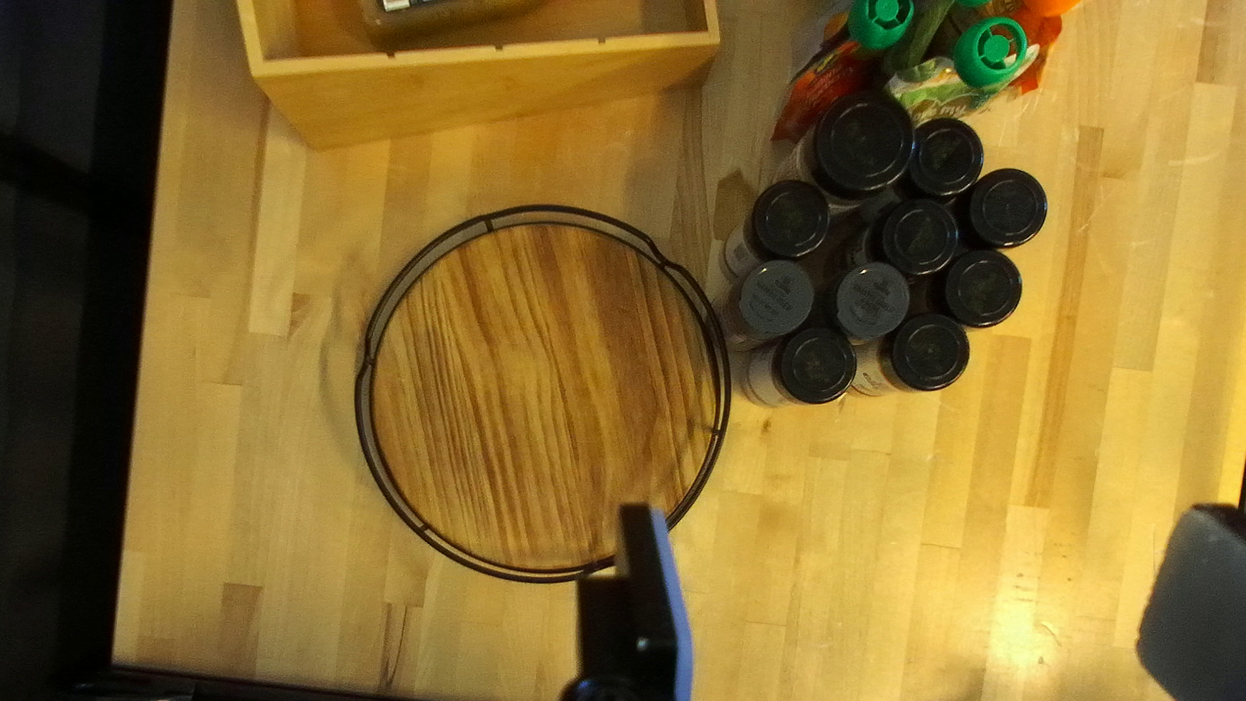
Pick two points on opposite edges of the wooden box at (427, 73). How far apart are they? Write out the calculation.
Actual size ≈ 28.1 cm
Endpoints: (252, 73), (701, 73)
Apparent size = 701 - 252 = 449 px
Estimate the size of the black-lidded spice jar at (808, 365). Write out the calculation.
Actual size ≈ 7.0 cm
Endpoints: (744, 370), (856, 363)
Apparent size = √((856 - 744)² + (370 - 363)²) = 112 px
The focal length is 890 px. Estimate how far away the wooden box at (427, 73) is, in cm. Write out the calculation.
Depth = focal length × actual size / apparent size = 890 × 28.1 / 449 = 55.7 cm
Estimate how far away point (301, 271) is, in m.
0.610
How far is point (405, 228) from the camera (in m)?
0.607
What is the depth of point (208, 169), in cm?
60.7
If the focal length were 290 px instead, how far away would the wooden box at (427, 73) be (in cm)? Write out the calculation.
Depth = focal length × actual size / apparent size = 290 × 28.1 / 449 = 18.1 cm
